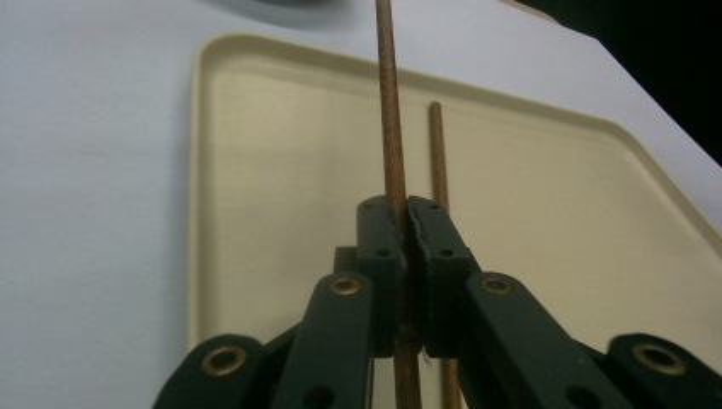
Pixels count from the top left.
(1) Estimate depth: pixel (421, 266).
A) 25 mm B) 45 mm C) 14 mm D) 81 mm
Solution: D
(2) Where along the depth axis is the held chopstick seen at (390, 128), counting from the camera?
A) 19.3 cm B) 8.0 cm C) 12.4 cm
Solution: C
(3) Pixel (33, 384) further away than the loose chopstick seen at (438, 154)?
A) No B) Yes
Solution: A
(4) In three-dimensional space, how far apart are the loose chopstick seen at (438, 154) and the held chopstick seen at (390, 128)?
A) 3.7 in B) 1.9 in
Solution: A
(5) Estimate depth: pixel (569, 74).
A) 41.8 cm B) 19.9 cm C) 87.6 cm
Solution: A
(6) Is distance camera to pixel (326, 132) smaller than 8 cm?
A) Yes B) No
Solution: B
